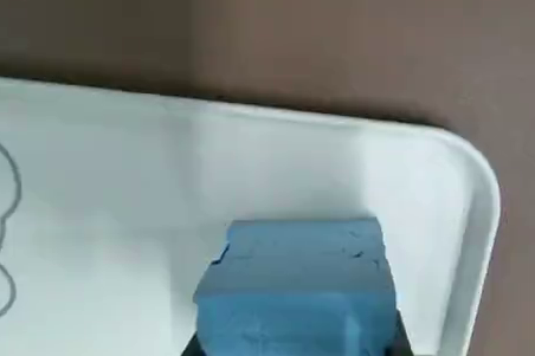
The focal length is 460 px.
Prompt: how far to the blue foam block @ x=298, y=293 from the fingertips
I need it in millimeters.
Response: That's about 35 millimeters.

